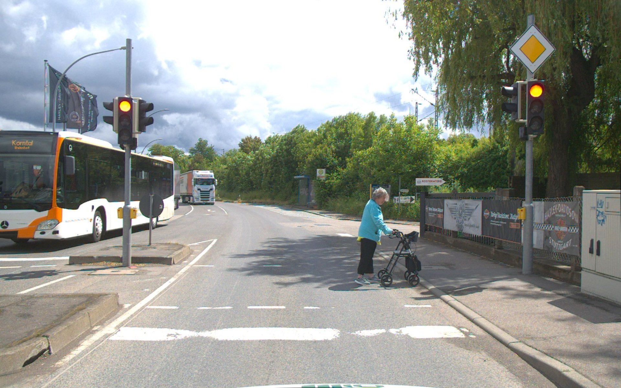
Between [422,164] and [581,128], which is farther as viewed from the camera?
[422,164]

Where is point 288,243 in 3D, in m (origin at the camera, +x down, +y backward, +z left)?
(1.48, -15.48, 0.81)

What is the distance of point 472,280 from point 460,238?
5411mm

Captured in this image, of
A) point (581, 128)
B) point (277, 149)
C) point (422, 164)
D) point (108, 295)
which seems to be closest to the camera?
point (108, 295)

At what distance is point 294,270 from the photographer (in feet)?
33.0

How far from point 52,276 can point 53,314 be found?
3.89 meters

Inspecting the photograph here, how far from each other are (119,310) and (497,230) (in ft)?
26.1

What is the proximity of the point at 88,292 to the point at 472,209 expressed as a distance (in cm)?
890

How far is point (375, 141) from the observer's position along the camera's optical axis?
3719cm

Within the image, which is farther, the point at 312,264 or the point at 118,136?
the point at 312,264

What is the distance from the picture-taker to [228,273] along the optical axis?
9.76 meters

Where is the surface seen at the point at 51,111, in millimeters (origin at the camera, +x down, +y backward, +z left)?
(-4095, -28262, 14287)

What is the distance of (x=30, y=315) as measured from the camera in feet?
18.3

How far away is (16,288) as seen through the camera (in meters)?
8.02

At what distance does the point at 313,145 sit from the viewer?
170 ft

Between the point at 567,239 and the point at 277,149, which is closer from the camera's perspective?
the point at 567,239

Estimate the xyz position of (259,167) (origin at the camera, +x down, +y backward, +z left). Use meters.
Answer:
(-3.22, -76.94, 8.22)

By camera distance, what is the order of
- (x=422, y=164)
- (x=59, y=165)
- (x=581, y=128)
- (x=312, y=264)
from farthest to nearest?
(x=422, y=164) > (x=581, y=128) > (x=59, y=165) > (x=312, y=264)

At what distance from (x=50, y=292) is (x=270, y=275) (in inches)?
138

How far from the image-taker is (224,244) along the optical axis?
1500 centimetres

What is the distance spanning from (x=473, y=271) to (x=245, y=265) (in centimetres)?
457

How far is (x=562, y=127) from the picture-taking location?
1948 centimetres

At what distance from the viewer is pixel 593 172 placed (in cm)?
2025
